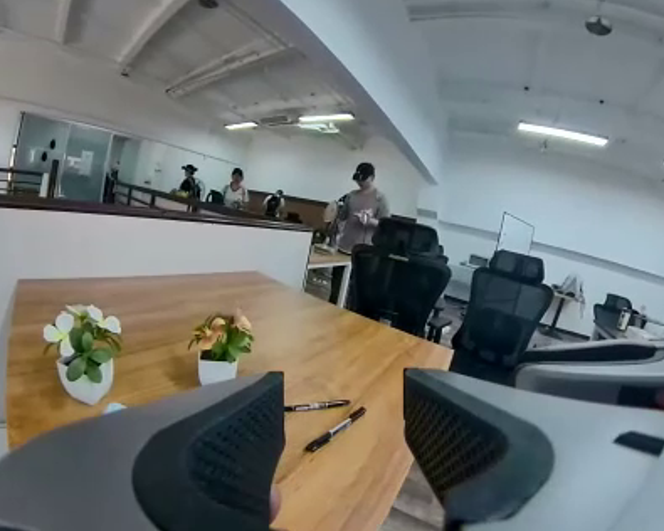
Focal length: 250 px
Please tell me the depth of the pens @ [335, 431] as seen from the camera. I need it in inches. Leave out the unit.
15.0
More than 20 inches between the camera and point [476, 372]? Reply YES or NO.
YES
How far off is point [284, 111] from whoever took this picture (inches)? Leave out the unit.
184.8
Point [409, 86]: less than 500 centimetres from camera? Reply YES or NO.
YES
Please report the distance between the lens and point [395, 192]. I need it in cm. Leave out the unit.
455.9
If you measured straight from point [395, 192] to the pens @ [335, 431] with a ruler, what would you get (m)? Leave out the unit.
4.651
